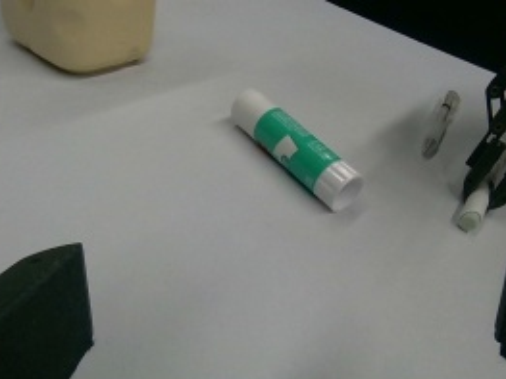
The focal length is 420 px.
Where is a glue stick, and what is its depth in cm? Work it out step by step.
Position in the image: (322, 172)
Edges: (282, 163), (309, 132)
Size in pixels = √((309 − 282)² + (163 − 132)²) = 41 px
True size ≈ 2.3 cm
Distance = focal length × true size / size in pixels = 420 × 2.3 / 41 = 23.6 cm
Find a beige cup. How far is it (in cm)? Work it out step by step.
Position in the image: (87, 33)
Edges: (12, 36), (151, 36)
Size in pixels = 151 − 12 = 139 px
True size ≈ 9.3 cm
Distance = focal length × true size / size in pixels = 420 × 9.3 / 139 = 28.1 cm
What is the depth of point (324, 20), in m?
0.505
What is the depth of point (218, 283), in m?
0.184
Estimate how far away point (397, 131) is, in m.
0.334
